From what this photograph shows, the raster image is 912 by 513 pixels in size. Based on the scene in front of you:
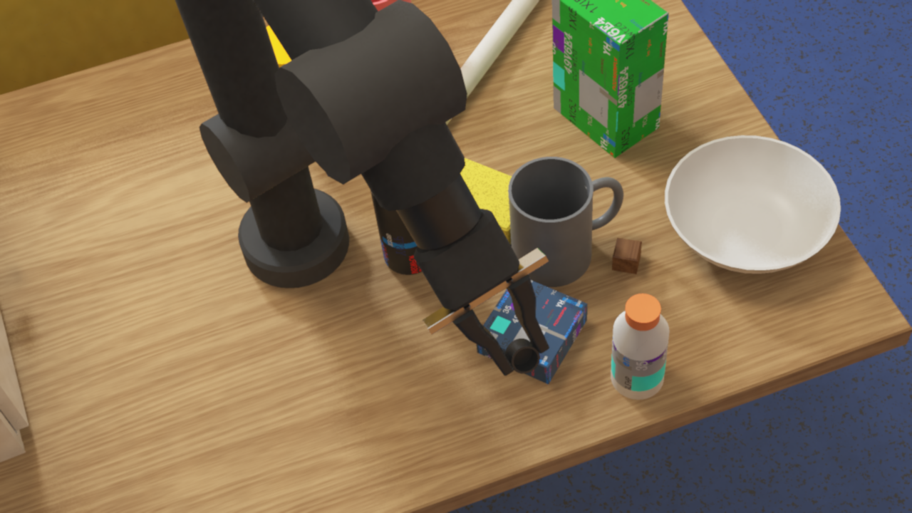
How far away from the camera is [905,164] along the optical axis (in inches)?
92.68

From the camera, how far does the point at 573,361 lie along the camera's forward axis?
46.90 inches

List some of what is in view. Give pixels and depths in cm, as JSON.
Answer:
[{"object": "box", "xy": [609, 68], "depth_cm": 124.0}, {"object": "bottle", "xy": [639, 348], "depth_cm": 109.7}]

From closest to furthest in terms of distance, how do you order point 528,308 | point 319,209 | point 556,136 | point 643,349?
point 528,308
point 643,349
point 319,209
point 556,136

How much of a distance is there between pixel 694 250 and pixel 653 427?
0.575ft

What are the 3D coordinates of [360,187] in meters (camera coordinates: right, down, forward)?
(-0.101, -0.072, 1.336)

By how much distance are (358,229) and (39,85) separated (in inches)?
17.52

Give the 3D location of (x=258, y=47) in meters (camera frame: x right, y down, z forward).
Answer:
(-0.166, -0.175, 1.061)

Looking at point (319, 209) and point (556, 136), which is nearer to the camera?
point (319, 209)

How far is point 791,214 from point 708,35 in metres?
1.397

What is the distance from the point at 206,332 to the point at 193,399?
7.5cm

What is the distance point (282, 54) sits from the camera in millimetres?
1305

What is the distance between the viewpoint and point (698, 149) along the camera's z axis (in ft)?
4.172

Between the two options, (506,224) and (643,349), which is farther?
(506,224)

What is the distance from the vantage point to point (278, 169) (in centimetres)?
113.5

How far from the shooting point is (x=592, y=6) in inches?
48.58

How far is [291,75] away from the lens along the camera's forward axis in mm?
762

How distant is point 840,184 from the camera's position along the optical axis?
233.9 centimetres
